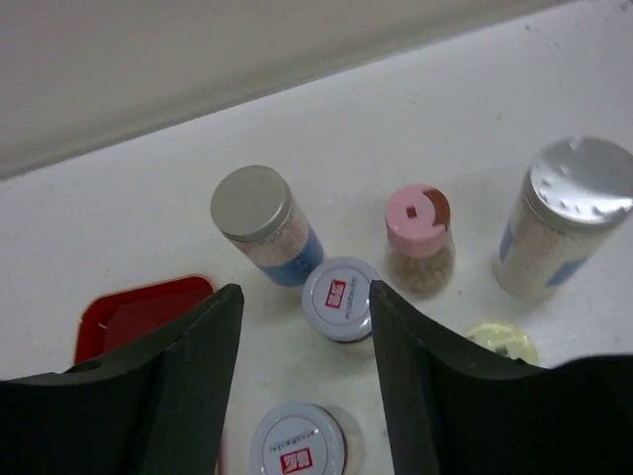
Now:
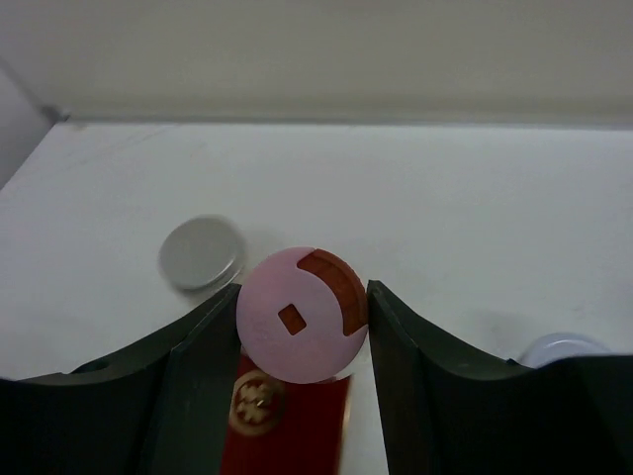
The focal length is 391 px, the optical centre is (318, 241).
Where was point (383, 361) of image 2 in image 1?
on the gripper
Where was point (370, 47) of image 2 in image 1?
[156, 47]
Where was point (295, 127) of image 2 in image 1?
[131, 142]
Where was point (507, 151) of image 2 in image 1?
[316, 102]
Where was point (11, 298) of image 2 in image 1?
out of view
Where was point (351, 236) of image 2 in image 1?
[197, 228]
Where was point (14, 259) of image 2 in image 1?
out of view
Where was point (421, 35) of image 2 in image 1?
[194, 22]
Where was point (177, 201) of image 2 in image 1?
[40, 250]
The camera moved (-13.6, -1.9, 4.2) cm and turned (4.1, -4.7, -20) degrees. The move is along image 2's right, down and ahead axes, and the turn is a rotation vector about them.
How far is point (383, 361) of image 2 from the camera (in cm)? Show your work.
In image 1: it moves with the camera, so can't triangulate
Depth by eye ~ 10.2 cm
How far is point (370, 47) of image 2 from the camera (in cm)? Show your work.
In image 1: (156, 47)
Lens distortion: small
Corrected for the turn = (156, 47) rotated by (-4.1, 4.7, 20) degrees = (263, 49)
Shift in x = 263 - 370 = -107 px
Pixels from centre = 263 - 318 = -55 px
Depth = (focal length * move right - pixels from centre * move ahead) / shift = (391 * (-13.6) - (-55) * 4.2) / (-107) = (-5317.6 - (-231)) / (-107) = -5086.6 / (-107) = 47.5 cm
